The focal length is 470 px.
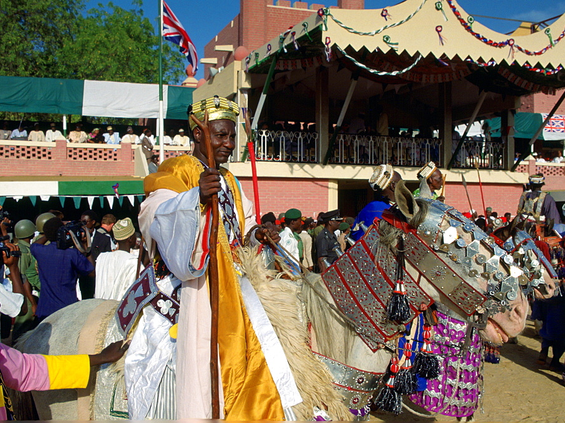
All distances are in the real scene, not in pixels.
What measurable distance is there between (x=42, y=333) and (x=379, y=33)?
1125 cm

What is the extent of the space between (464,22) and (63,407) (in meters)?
13.7

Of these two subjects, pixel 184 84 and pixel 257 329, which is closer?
pixel 257 329

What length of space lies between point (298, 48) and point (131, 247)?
7517 millimetres

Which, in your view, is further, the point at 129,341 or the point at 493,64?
the point at 493,64

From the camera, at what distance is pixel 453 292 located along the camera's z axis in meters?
2.56

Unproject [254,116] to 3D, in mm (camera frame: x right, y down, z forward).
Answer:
(-835, -2813, 13994)

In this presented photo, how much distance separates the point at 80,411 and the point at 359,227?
2614mm

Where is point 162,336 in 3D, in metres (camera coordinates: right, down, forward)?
(-0.66, 0.69, 2.61)

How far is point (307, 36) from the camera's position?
11736mm

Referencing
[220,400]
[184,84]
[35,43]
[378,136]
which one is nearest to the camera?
[220,400]

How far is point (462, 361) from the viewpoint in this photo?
4478 millimetres

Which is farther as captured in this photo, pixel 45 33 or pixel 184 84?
pixel 45 33

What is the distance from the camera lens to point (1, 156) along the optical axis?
54.5 feet

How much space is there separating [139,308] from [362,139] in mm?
13644

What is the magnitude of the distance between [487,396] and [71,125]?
22.5m

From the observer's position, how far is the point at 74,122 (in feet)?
85.6

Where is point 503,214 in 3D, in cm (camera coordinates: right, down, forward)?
(786, 11, 1679)

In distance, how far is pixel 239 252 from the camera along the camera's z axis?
279 centimetres

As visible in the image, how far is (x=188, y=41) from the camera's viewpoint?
43.5 ft

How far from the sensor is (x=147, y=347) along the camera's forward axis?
2629mm

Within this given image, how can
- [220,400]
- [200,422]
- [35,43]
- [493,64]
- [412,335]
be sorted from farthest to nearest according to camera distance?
[35,43] > [493,64] > [412,335] > [220,400] > [200,422]

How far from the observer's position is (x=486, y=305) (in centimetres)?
255
